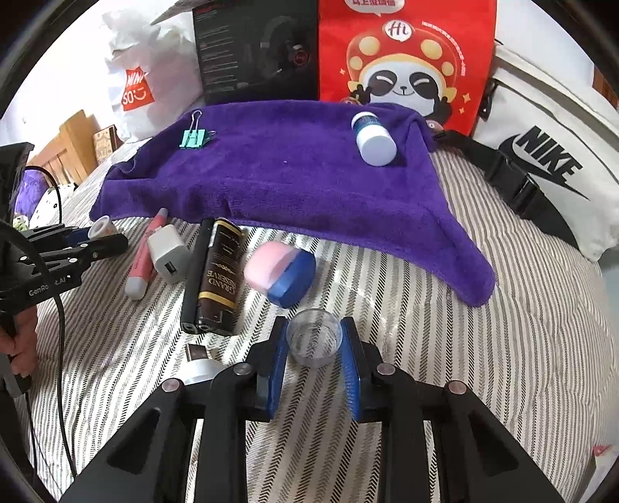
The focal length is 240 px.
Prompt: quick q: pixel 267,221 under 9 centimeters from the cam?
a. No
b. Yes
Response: a

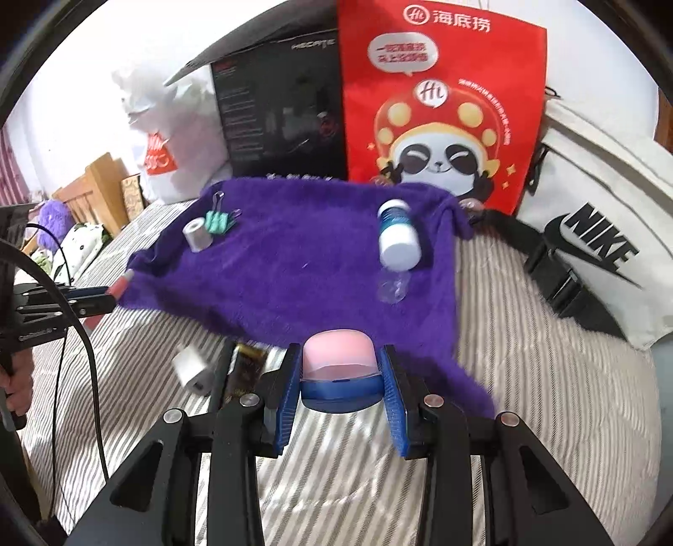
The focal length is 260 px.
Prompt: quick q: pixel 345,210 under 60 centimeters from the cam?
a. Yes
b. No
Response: a

